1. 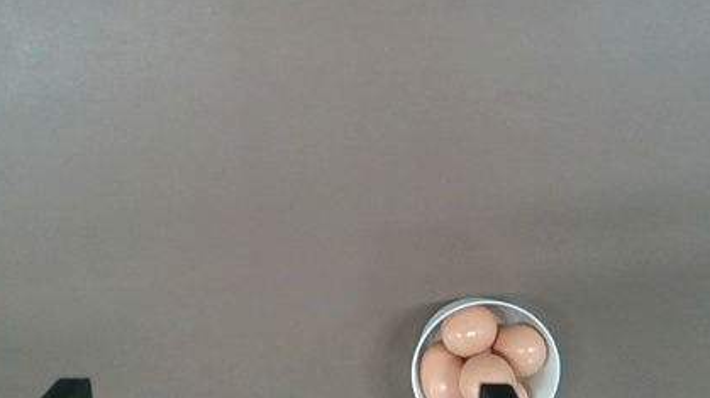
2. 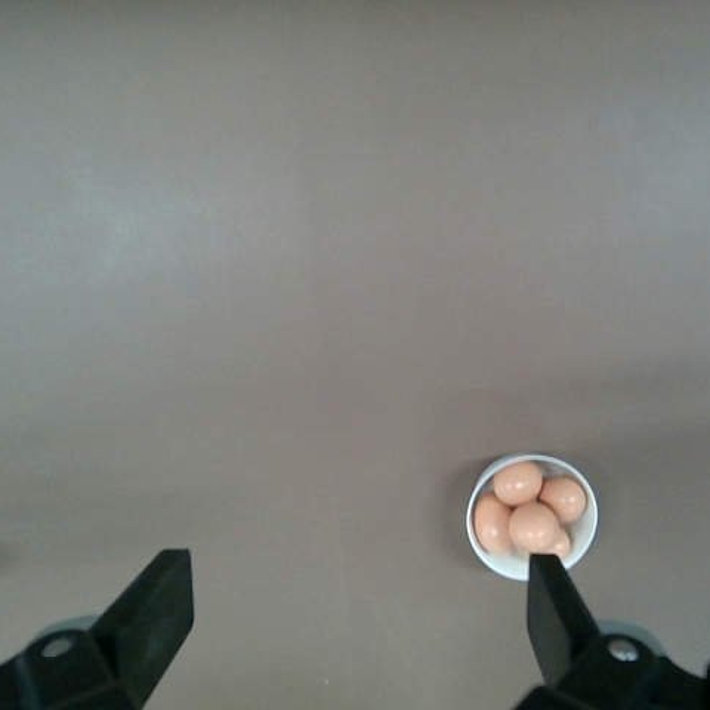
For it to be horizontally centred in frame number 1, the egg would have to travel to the left.
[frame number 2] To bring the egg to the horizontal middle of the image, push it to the left.
